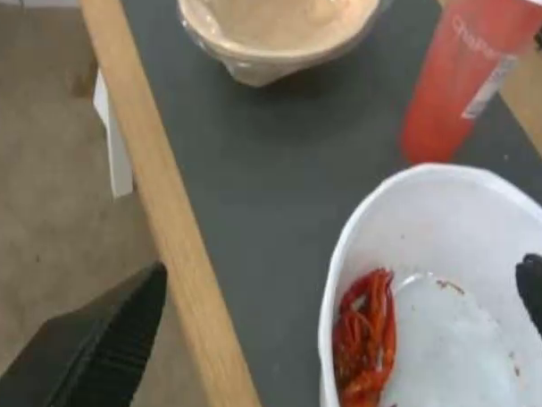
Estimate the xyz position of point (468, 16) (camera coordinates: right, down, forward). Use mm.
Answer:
(156, -110, 333)

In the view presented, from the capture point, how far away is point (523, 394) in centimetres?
35.5

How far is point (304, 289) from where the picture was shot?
366mm

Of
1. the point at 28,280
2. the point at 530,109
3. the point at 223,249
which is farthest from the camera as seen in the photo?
the point at 28,280

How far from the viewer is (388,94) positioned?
1.595 ft

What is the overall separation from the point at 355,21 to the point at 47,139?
3.582 ft

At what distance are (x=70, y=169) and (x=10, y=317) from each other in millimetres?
331

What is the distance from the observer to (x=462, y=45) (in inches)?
13.65

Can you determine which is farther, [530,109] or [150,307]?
[530,109]

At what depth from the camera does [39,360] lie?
85 millimetres

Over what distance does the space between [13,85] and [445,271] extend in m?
1.328

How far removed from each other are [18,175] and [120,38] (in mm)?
924

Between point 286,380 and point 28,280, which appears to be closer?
point 286,380

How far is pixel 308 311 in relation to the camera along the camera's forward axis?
1.175 ft

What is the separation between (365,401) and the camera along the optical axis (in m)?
0.309

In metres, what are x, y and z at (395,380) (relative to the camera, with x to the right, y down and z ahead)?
(0.102, 0.109, 0.343)

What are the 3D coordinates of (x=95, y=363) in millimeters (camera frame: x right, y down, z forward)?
(-35, 24, 88)

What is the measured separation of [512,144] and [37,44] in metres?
1.373

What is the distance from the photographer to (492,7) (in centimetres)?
31.3

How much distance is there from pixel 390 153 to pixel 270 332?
20.0 cm

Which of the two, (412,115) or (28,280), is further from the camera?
(28,280)

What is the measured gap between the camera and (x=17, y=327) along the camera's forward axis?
105.8cm

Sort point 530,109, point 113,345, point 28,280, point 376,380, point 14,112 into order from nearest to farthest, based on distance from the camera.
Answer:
point 113,345, point 376,380, point 530,109, point 28,280, point 14,112
